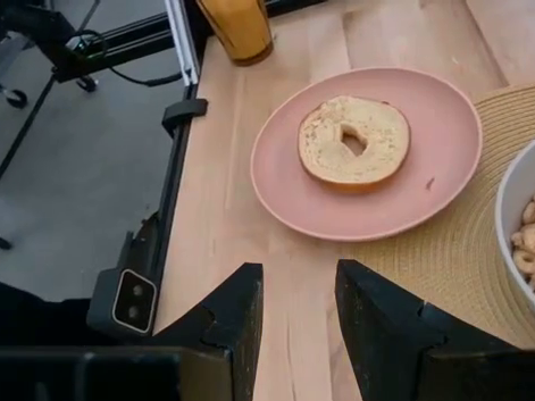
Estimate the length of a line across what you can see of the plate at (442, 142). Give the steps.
Physical size: about 19.2 cm
Opposite edges: (255, 192), (477, 118)
Size in pixels = sqrt((477 - 255)^2 + (192 - 118)^2) = 234 px
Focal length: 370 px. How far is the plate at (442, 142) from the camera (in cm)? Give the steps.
Depth = focal length * physical size / size in pixels = 370 * 19.2 / 234 = 30.4 cm
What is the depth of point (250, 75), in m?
0.48
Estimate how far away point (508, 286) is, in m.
0.25
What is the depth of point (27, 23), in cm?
54.0
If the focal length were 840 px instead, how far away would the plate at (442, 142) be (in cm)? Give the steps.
Depth = focal length * physical size / size in pixels = 840 * 19.2 / 234 = 68.9 cm
